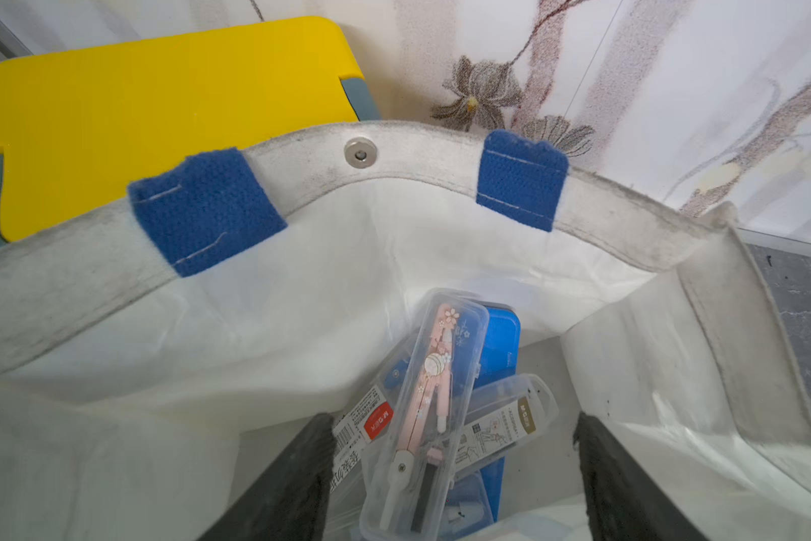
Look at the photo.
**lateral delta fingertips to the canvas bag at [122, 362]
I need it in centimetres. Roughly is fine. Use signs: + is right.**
-12

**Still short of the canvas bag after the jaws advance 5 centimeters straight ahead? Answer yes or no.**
No.

